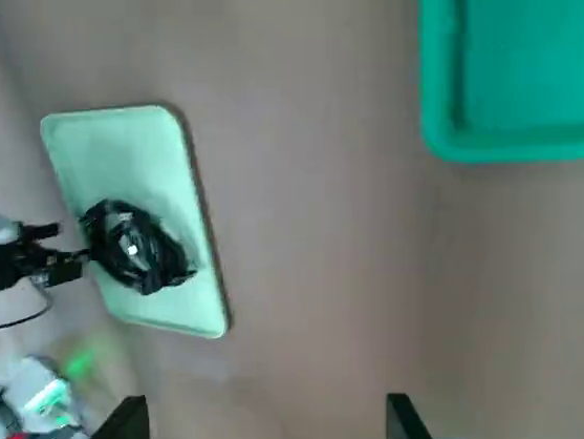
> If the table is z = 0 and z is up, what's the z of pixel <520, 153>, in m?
0.022 m.
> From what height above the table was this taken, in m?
0.446 m.
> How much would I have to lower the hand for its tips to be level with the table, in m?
0.350 m.
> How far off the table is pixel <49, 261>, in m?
0.125 m.
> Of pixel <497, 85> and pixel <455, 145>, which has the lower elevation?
Pixel <497, 85>.
